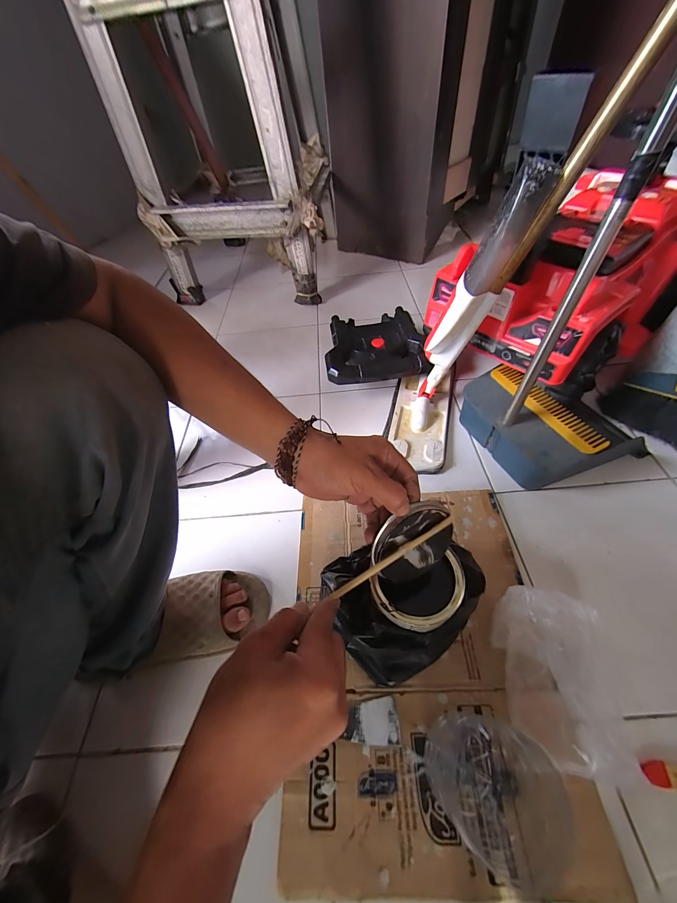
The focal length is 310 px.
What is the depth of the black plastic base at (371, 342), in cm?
71.2
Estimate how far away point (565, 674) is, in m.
0.338
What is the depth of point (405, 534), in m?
0.278
